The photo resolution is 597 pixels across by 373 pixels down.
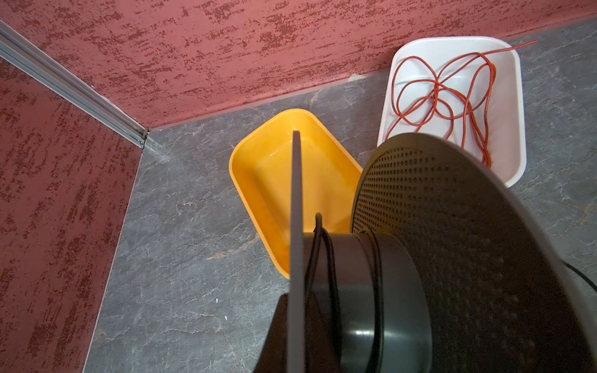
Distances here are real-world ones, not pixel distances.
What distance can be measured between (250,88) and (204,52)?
0.11 meters

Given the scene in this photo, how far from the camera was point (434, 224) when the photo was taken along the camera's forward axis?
9.4 centimetres

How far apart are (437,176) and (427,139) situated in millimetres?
18

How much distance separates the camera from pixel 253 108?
475 millimetres

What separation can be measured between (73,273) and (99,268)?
0.148 feet

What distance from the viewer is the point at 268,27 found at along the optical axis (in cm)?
36.4

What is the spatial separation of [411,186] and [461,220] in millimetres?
34

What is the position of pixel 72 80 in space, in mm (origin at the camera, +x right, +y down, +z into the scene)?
(-447, -196, 420)

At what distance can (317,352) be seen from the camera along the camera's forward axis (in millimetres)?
63

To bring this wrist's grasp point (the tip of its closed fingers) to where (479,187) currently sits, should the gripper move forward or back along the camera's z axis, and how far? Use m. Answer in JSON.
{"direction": "back", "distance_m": 0.022}

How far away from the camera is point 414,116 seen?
14.28 inches

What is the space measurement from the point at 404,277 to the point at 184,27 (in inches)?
18.00

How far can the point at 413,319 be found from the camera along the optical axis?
3.83 inches

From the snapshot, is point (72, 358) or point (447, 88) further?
point (72, 358)

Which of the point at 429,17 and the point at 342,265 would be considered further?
the point at 429,17

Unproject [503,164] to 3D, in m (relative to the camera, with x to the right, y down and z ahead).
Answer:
(0.267, -0.025, 0.270)

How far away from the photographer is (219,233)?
1.245 feet

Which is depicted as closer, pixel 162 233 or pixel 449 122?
pixel 449 122

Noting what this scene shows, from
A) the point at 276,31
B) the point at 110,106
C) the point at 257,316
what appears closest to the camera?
the point at 257,316

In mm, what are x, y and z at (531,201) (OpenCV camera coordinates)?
(317, 20, 282)

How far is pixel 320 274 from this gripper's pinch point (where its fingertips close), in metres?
0.02

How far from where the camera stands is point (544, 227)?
270mm

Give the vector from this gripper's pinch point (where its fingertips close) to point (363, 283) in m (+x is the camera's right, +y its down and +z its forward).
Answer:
(0.034, -0.005, 0.010)

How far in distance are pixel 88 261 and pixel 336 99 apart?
59.3 cm

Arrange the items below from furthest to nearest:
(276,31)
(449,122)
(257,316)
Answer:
(276,31) → (449,122) → (257,316)

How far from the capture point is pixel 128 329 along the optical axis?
35.3 cm

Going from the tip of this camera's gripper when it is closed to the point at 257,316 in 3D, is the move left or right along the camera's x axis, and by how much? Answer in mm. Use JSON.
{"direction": "left", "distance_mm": 56}
